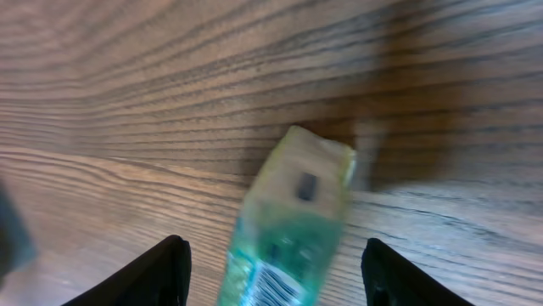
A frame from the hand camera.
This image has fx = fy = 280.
(1) How much must you move, and which ways, to put your fingers on the green packet @ (288, 225) (millimetres)?
Solution: Right by 6mm; up by 10mm; forward by 2mm.
